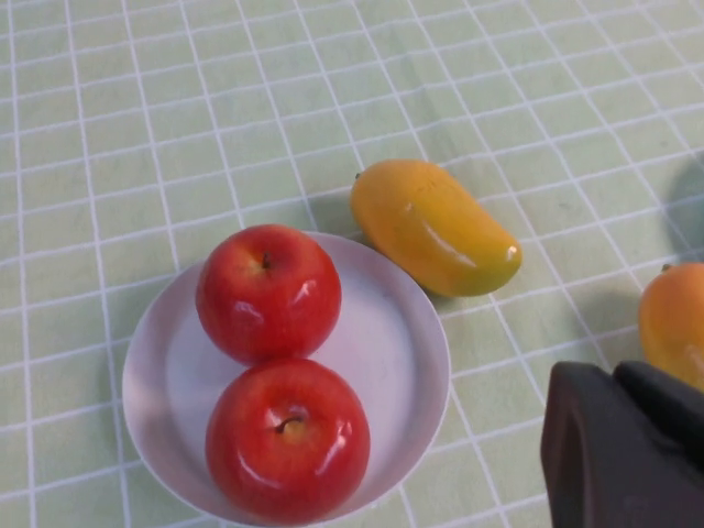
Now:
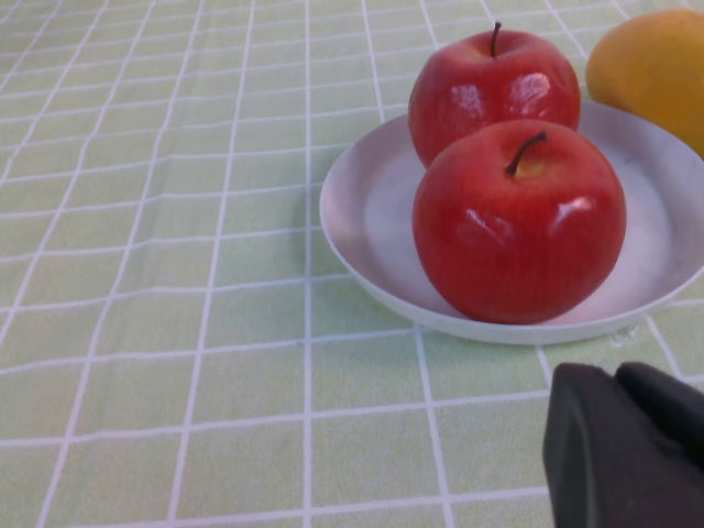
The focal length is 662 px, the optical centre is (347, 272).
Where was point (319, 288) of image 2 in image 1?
[133, 476]
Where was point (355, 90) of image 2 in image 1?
[142, 202]
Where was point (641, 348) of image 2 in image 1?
[390, 506]
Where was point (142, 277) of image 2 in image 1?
out of view
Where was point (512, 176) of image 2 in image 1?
[280, 435]
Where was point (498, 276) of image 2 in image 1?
[277, 510]
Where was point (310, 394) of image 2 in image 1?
out of view
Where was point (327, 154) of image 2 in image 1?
[123, 298]
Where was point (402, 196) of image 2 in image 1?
[199, 353]
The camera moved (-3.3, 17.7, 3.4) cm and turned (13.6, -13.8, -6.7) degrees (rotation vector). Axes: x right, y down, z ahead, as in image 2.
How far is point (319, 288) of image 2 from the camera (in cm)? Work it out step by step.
Match in image 1: (133, 476)
Lens distortion: small
With the camera's turn undone = (133, 476) rotated by (-13.6, 13.8, 6.7) degrees = (254, 629)
Parallax in y = 629 - 288 = 341 px
Pixels from centre = 629 - 272 = 357 px
Depth = (focal length * move down - pixels from centre * move ahead) / parallax = (662 * 17.7 - 357 * 3.4) / 341 = (11717.4 - 1213.8) / 341 = 10503.6 / 341 = 30.8 cm
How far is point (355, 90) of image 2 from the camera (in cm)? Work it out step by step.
Match in image 1: (142, 202)
Lens distortion: small
With the camera's turn undone = (142, 202) rotated by (-13.6, 13.8, 6.7) degrees = (308, 347)
Parallax in y = 347 - 90 = 257 px
Pixels from centre = 347 - 272 = 75 px
Depth = (focal length * move down - pixels from centre * move ahead) / parallax = (662 * 17.7 - 75 * 3.4) / 257 = (11717.4 - 255) / 257 = 11462.4 / 257 = 44.6 cm
